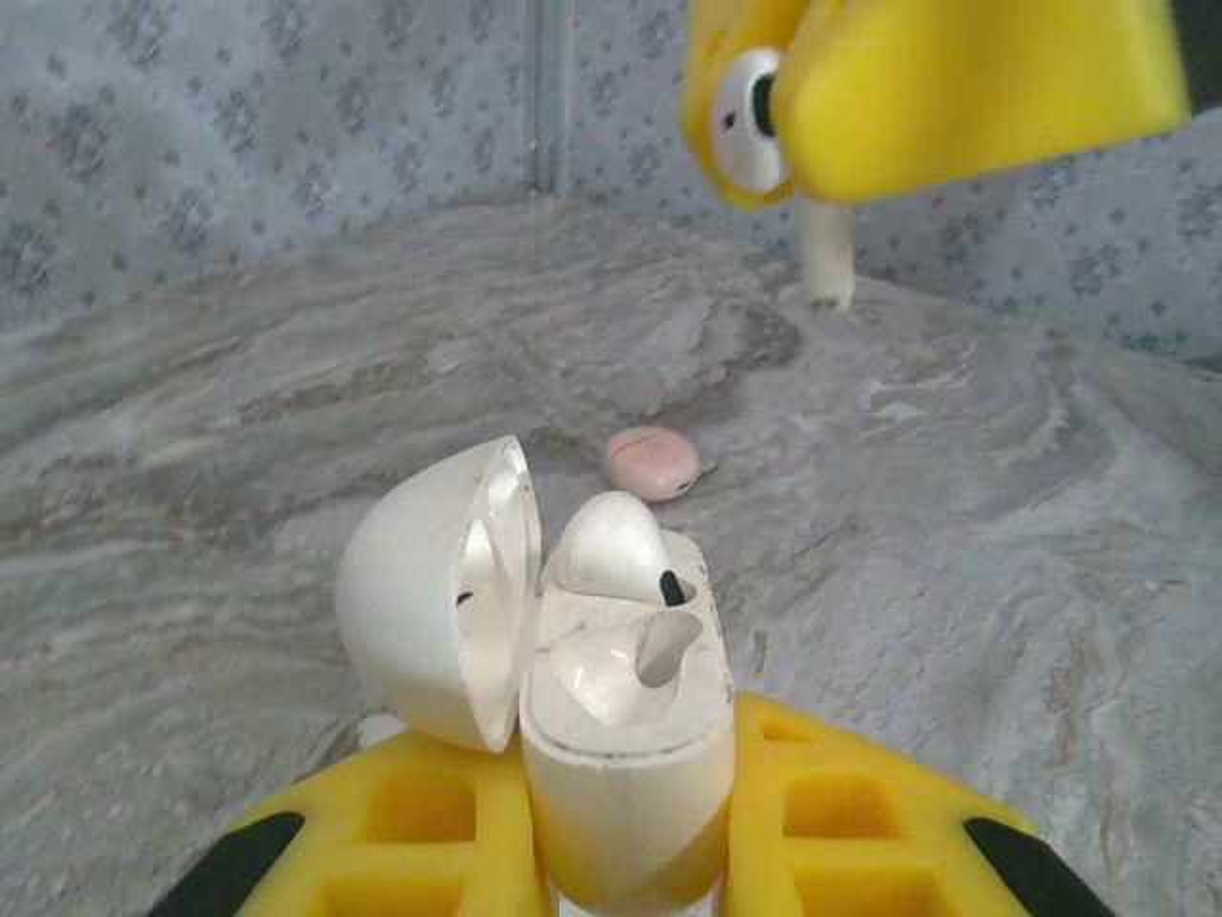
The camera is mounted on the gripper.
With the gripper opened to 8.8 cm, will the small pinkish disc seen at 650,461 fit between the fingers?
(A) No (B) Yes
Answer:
B
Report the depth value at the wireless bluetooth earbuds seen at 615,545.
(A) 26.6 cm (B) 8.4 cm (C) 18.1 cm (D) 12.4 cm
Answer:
B
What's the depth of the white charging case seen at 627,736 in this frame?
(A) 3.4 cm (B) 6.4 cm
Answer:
B
